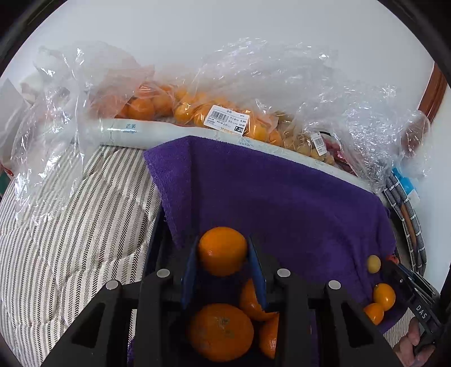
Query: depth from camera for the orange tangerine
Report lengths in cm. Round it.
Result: Roughly 10 cm.
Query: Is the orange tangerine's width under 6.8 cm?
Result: yes
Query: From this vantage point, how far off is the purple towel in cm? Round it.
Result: 18 cm from the camera.
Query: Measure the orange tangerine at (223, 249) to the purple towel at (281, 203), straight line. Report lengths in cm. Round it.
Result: About 11 cm.
